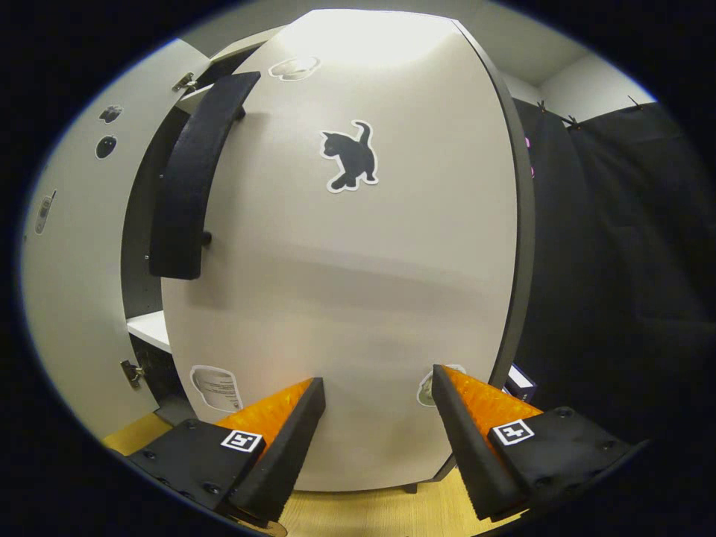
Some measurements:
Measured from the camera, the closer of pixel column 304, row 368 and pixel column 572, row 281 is pixel column 304, row 368.
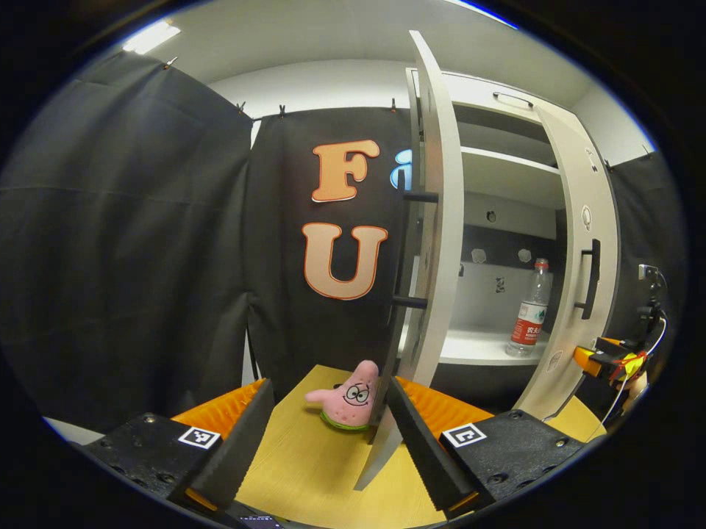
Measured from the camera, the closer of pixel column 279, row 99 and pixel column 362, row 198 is pixel column 362, row 198.
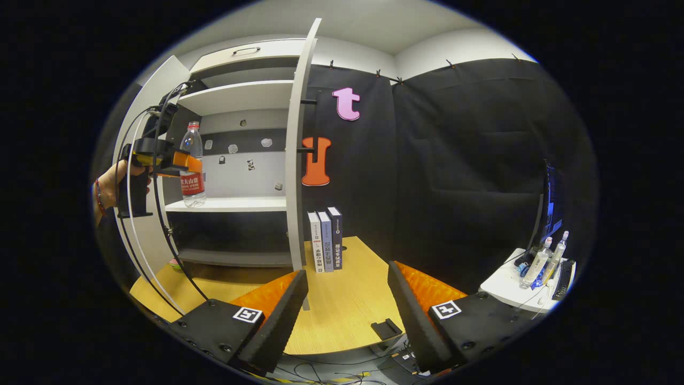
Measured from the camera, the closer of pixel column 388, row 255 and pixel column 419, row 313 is pixel column 419, row 313.
